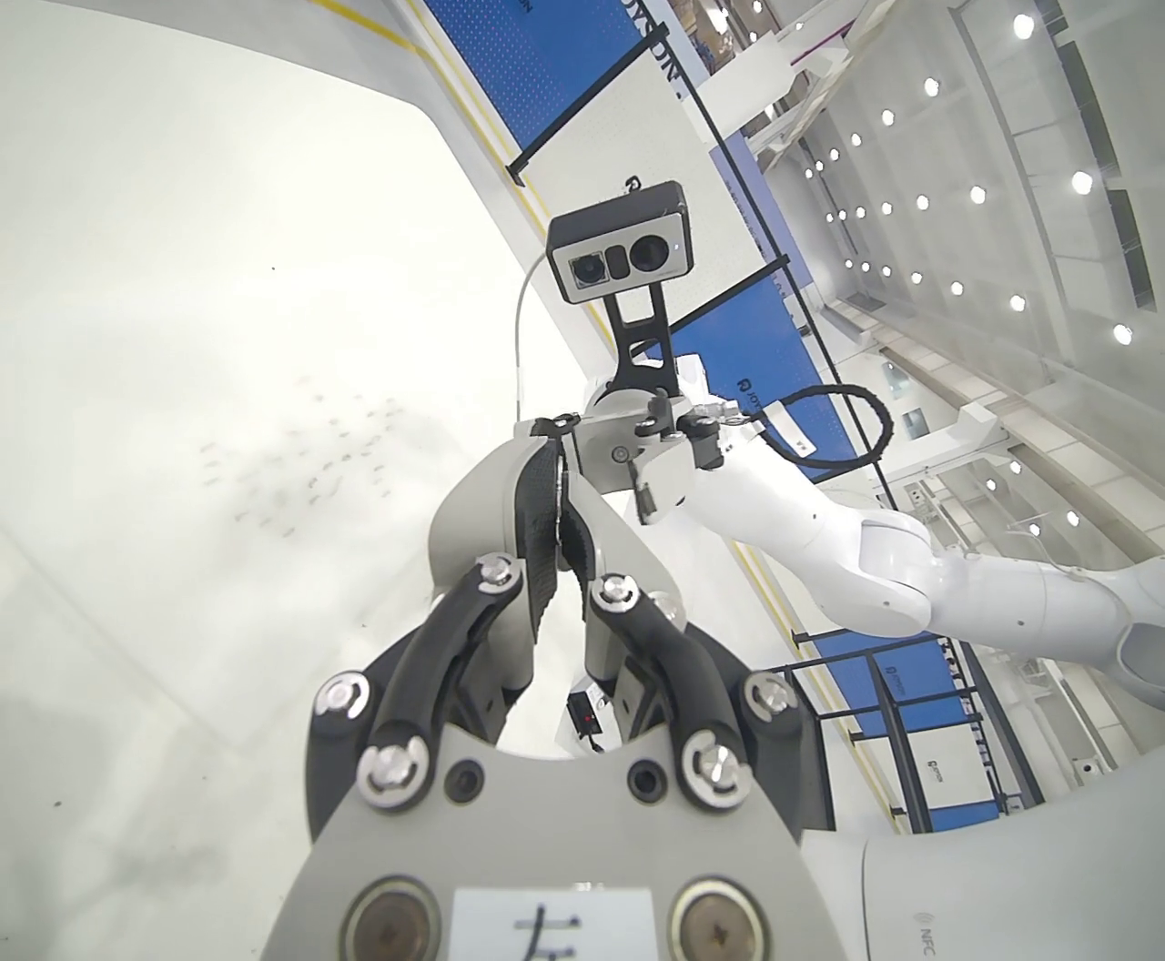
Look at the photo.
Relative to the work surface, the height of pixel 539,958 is 20.1 cm.
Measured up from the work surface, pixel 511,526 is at 17.9 cm.
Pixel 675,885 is 21.1 cm above the work surface.
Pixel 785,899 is 22.2 cm above the work surface.
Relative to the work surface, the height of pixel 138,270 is 0.0 cm.
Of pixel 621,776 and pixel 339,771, pixel 621,776 is higher.
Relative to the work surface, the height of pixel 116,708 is 0.0 cm.
